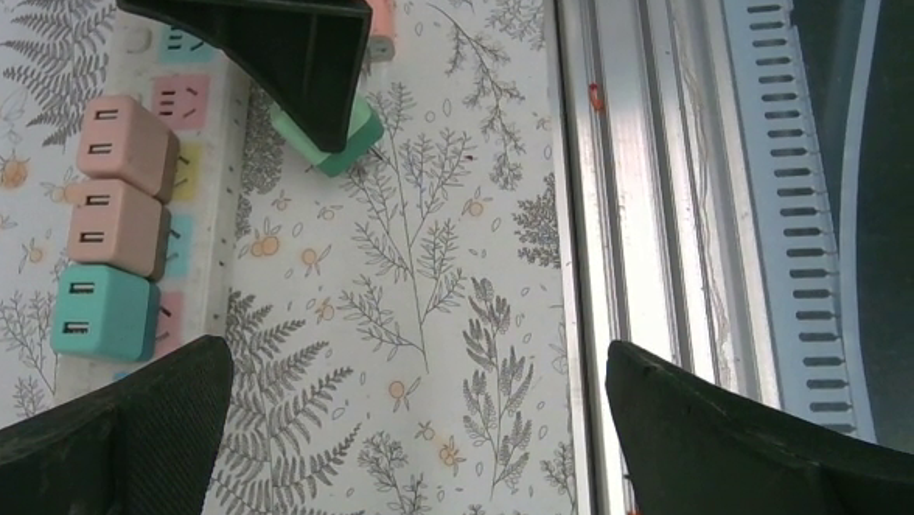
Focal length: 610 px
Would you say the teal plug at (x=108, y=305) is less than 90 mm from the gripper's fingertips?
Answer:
no
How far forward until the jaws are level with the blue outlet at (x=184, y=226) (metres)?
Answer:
0.144 m
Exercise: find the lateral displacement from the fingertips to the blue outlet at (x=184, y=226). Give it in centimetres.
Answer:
left by 12.3 cm
